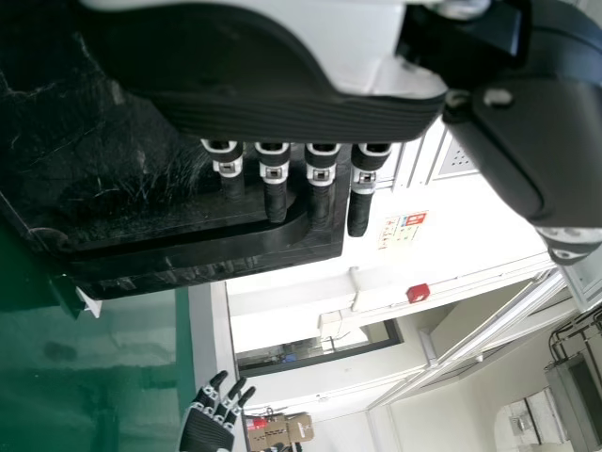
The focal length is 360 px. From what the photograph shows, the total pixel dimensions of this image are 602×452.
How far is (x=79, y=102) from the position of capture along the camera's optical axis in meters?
0.163

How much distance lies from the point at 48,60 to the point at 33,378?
0.228 metres

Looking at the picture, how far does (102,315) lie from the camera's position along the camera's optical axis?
349 mm

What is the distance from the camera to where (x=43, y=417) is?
0.683 feet

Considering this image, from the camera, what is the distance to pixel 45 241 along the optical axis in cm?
23.1

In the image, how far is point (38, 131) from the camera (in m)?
0.167

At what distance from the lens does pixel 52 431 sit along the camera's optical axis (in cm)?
21.2

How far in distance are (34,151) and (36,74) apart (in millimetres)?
52

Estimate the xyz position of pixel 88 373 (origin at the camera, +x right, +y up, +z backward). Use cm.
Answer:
(-21.4, -15.3, -29.3)

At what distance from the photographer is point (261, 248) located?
228mm

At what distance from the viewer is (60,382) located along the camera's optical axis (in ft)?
0.801

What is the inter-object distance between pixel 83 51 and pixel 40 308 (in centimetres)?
21.5

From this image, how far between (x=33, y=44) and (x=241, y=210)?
0.514 ft

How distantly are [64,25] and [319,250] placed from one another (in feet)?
0.791

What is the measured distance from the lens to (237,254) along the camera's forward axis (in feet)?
0.749

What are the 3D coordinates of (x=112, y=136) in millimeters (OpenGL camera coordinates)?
(-111, 45, -183)

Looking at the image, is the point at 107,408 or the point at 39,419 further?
the point at 107,408

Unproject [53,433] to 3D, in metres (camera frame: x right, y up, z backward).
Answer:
(-0.205, -0.174, -0.213)

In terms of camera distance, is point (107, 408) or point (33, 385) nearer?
point (33, 385)

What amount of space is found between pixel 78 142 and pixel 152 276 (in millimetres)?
107
